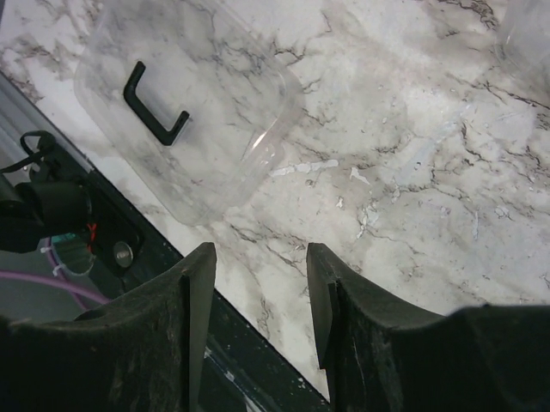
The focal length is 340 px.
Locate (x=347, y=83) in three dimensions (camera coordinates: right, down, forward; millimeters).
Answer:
(53, -93, 252)

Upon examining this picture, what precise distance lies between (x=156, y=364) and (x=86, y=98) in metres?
0.395

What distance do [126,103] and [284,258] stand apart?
9.17 inches

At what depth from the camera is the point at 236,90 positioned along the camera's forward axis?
294mm

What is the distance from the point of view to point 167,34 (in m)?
0.318

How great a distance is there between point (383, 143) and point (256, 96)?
0.114 meters

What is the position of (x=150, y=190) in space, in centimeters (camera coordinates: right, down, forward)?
(-13.3, -1.8, 35.7)

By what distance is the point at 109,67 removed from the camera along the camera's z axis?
1.171 ft

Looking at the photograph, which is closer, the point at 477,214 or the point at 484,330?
the point at 484,330

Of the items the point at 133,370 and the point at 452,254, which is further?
the point at 452,254

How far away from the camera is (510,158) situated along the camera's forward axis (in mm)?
215

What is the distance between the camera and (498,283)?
22.8 cm

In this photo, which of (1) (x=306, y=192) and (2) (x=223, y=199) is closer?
(1) (x=306, y=192)

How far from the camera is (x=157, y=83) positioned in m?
0.331

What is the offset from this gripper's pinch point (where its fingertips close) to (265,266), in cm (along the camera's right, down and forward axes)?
(-0.4, 3.5, 15.9)

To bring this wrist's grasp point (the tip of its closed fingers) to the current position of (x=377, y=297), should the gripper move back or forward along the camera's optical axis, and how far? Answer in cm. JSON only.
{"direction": "back", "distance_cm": 6.4}

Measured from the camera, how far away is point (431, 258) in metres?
0.244

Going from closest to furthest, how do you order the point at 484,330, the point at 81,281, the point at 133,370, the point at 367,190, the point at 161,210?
1. the point at 484,330
2. the point at 133,370
3. the point at 367,190
4. the point at 161,210
5. the point at 81,281

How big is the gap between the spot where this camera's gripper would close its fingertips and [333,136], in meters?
0.145

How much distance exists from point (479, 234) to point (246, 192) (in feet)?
0.609

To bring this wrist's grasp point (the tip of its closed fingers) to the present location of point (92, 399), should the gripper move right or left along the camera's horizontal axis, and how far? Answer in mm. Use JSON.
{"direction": "left", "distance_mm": 22}

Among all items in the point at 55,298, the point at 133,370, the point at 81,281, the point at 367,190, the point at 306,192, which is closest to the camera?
the point at 133,370

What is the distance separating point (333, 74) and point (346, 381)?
0.230 meters

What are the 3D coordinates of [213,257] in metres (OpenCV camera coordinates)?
(-0.026, 0.021, 0.141)

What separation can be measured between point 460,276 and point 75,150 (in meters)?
0.422

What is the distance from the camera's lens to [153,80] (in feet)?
1.094

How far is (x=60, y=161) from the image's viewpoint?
408 mm
